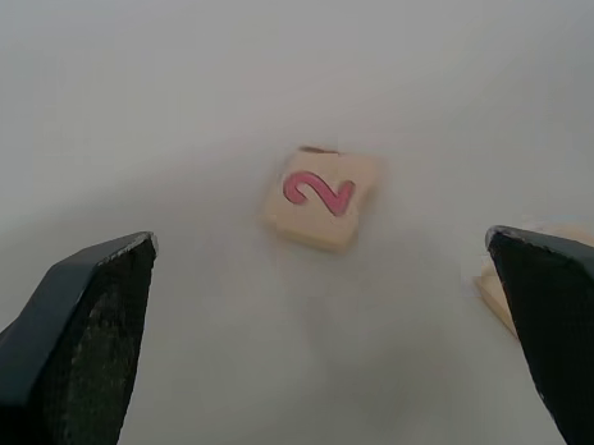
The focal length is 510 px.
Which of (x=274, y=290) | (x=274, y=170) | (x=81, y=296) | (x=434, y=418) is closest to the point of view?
(x=81, y=296)

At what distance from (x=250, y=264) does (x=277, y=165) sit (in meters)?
0.037

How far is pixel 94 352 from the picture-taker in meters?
0.069

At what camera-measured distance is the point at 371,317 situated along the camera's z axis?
129mm

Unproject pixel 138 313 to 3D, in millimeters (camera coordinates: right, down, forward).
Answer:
(-28, 16, 90)

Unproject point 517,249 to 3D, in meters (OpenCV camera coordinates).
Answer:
(0.040, 0.005, 0.093)

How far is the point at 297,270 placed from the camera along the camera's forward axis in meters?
0.139

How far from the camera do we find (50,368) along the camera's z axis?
58mm

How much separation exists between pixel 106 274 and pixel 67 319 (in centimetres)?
1.3

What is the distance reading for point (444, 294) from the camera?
13.2cm

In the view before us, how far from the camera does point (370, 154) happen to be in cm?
16.3

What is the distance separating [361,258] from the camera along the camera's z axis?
0.140 meters

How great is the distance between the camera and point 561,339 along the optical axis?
0.262ft

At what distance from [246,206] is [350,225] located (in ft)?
0.103

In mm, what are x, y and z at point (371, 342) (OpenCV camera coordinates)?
(18, 29, 125)

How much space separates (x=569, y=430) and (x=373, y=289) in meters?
0.061

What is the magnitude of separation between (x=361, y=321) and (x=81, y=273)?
0.076 m

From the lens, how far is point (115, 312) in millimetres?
78

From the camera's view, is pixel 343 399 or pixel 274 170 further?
pixel 274 170

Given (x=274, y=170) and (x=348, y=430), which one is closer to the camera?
(x=348, y=430)

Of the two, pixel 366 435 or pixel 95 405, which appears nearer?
pixel 95 405

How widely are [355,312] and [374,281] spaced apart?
1.1 centimetres

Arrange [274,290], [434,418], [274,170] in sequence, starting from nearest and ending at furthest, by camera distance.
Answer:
[434,418]
[274,290]
[274,170]
